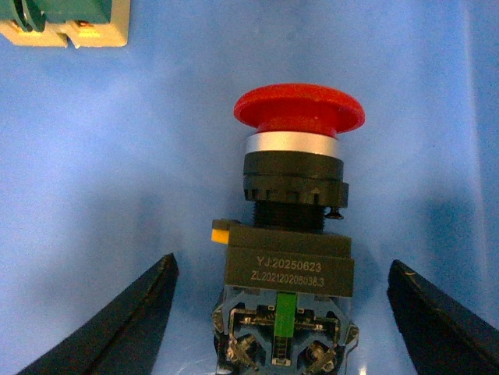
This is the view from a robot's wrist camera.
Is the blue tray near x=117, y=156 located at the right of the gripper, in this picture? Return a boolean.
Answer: False
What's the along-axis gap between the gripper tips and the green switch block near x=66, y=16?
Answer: Roughly 37 millimetres.
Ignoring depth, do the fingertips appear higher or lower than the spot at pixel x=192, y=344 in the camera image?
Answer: Higher.
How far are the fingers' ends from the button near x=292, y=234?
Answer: Roughly 26 millimetres.
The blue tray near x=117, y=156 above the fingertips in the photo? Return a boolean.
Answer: True.
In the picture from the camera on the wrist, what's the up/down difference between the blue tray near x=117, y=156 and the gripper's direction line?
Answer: Up by 24 millimetres.
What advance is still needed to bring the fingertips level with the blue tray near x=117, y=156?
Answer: Roughly 27 millimetres.
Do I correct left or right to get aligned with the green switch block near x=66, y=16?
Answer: Left.
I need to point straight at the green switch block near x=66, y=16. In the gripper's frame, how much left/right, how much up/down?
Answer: Left by 68 millimetres, then up by 69 millimetres.
